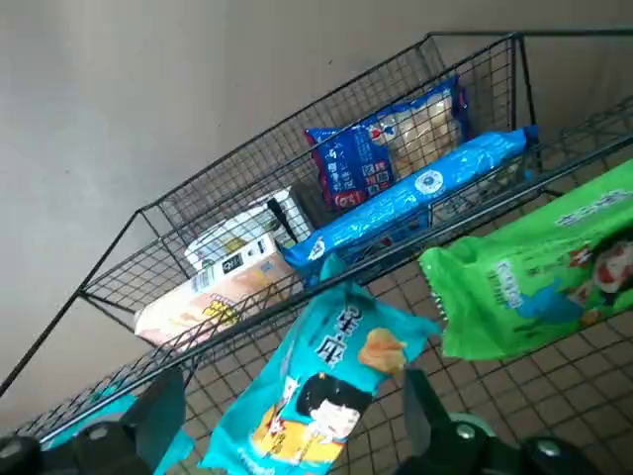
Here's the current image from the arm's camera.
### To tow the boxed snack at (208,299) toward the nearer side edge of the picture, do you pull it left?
yes

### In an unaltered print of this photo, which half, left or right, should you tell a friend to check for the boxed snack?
left

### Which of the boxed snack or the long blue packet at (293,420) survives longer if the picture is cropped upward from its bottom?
the boxed snack

